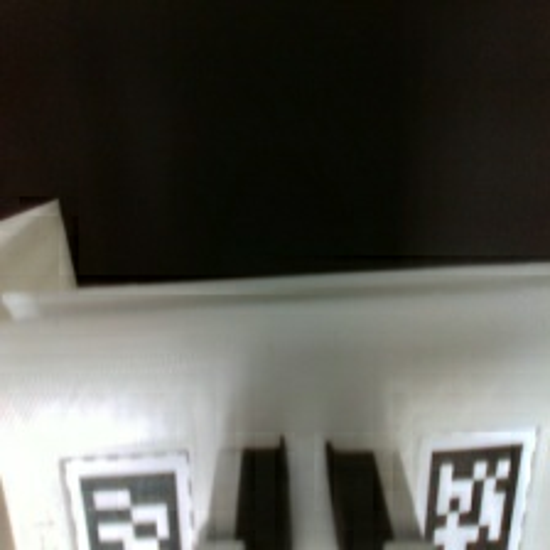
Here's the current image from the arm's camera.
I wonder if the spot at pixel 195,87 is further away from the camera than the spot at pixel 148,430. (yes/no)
Yes
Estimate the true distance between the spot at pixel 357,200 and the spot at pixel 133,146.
That's roughly 7.8 cm.
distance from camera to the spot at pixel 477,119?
13.6 cm, roughly.
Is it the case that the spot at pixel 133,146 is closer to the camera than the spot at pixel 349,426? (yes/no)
No
